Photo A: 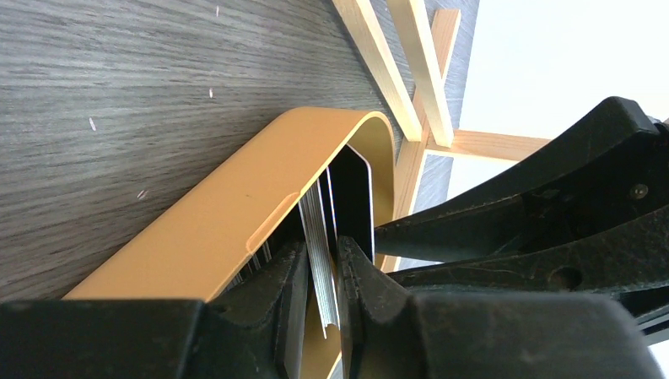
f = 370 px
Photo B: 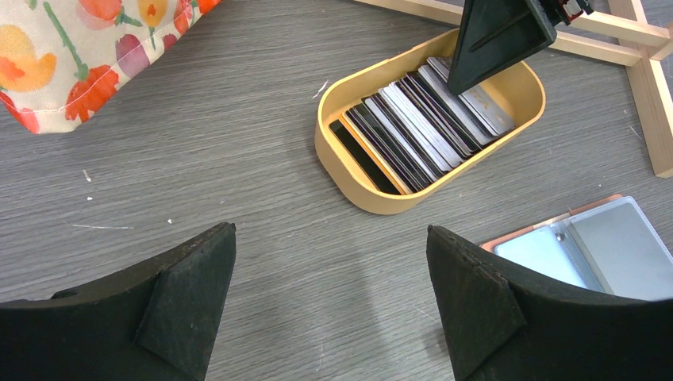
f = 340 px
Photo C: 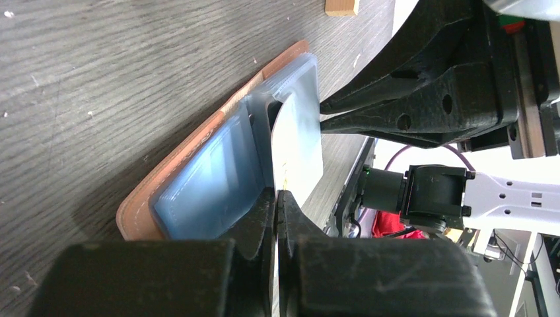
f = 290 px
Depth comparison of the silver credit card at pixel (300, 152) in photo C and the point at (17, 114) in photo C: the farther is the silver credit card at pixel (300, 152) in photo C.
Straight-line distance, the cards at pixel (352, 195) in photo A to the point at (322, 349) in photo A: 7.5 cm.
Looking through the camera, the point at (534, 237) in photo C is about 75.8 cm away.
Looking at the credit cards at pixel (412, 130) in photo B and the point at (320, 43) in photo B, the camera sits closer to the credit cards at pixel (412, 130) in photo B.
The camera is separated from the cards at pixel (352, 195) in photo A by 15.0 cm.
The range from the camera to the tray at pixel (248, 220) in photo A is 10.2 cm.
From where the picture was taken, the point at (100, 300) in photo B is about 6.8 cm away.
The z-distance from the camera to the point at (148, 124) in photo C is 9.5 cm.
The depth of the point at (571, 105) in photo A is 58.6 cm.
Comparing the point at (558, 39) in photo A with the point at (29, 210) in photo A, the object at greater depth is the point at (558, 39) in photo A.
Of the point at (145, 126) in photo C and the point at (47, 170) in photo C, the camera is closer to the point at (47, 170) in photo C.
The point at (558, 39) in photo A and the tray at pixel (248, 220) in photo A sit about 65.1 cm from each other.
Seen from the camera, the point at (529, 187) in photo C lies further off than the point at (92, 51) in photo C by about 24.4 cm.
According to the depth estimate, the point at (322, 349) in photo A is 16.7 cm from the camera.
